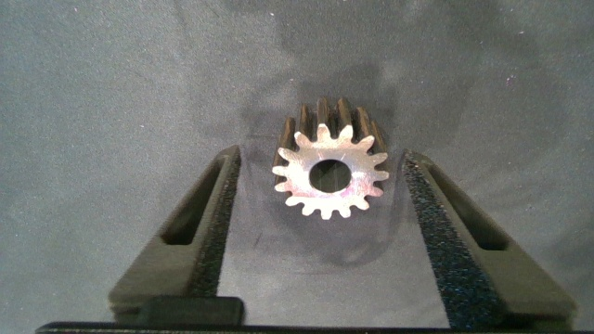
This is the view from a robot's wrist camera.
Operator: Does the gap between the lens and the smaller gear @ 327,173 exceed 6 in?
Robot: no
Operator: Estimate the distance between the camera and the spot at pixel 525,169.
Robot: Somewhere near 5.2 in.
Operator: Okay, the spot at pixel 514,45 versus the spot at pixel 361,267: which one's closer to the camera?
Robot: The spot at pixel 514,45, I think.
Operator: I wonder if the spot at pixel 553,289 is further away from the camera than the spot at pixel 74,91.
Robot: no
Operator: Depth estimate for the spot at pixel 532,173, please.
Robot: It's roughly 5.2 in from the lens.
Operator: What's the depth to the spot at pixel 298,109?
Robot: Somewhere near 4.7 in.
